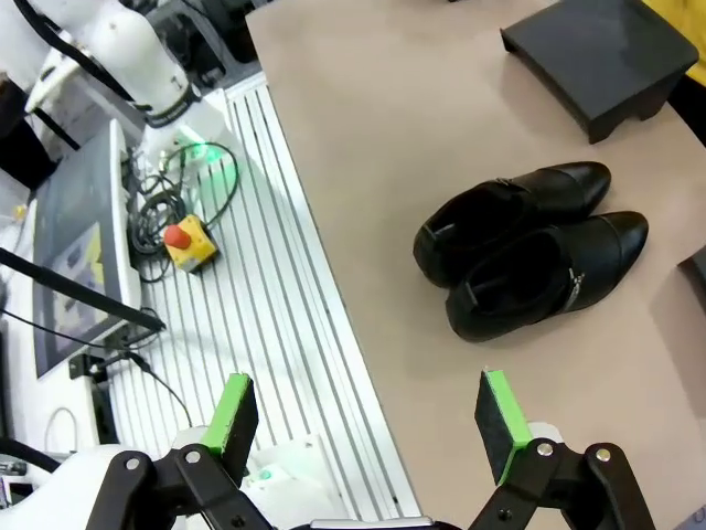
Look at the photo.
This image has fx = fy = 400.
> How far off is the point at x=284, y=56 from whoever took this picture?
0.683 m.
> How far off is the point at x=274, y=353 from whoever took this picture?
0.629 m.
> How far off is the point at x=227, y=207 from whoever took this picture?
0.761 m.
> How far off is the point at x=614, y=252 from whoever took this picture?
0.369 m.
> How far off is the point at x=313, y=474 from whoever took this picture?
0.530 m.
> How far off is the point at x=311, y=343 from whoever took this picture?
0.618 m.
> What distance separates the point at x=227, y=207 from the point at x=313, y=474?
0.518 m.
